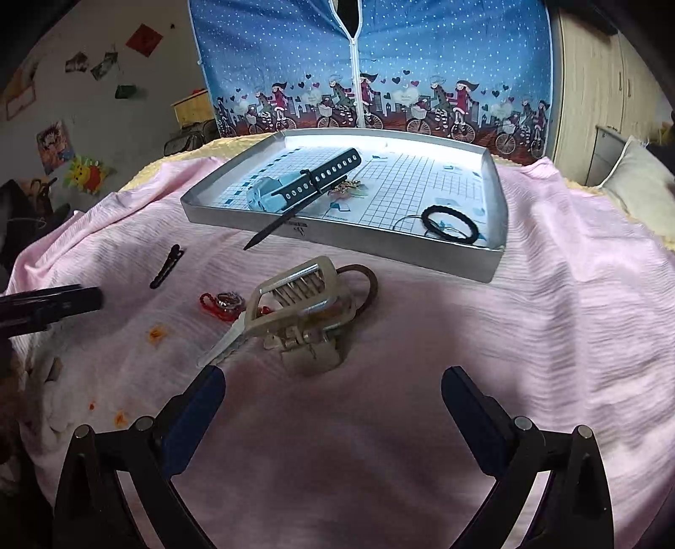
How far away from the viewer does the silver tray seen at (338, 237) sit? Tell me briefly.
Its depth is about 20.2 cm.
Between the black hair clip seen at (167, 266) and the point at (372, 385), which is further from where the shot was taken? Tell me briefly.
The black hair clip seen at (167, 266) is more distant.
Quick one: how much further out is the light-blue watch seen at (291, 186) than the pink cloth seen at (549, 338)? Tell me briefly.
Around 8.1 cm, I think.
is the point at (385, 115) behind the point at (433, 323) depth-wise
Yes.
What depth does the camera see the point at (361, 89) at? Tell me briefly.
73.5 cm, roughly.
